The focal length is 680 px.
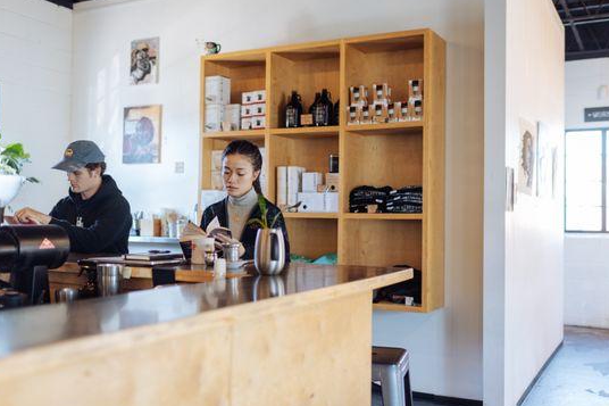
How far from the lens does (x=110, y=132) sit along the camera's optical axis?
624cm

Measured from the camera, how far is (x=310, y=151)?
16.5 ft

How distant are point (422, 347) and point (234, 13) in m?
2.99

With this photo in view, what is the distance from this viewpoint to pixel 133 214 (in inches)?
234

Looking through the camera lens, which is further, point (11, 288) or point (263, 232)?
point (263, 232)

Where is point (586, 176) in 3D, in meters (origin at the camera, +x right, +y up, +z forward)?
(3.53, 0.33, 8.51)

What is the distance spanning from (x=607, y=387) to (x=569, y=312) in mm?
3105

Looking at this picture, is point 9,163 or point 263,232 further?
point 9,163

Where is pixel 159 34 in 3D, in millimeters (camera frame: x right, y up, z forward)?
(-1264, 1467, 5971)

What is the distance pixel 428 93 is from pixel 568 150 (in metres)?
4.97

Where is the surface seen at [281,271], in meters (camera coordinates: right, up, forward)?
(-0.08, -0.24, 2.43)

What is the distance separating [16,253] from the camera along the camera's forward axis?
1.86 metres

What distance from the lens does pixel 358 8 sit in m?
4.94

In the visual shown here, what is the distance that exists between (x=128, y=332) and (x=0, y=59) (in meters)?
5.56

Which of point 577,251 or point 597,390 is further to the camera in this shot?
point 577,251

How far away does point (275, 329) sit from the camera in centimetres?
193

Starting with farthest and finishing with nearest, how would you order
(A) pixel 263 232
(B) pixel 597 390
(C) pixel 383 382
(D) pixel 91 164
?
(B) pixel 597 390 → (D) pixel 91 164 → (C) pixel 383 382 → (A) pixel 263 232

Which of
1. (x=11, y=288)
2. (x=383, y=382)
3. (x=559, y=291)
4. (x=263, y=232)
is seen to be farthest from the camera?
(x=559, y=291)

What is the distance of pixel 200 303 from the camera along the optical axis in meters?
1.61

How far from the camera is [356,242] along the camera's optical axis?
4.70 m

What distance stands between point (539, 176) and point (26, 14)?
4.69 metres

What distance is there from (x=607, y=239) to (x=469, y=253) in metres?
4.30

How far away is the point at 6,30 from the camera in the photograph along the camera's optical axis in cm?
606
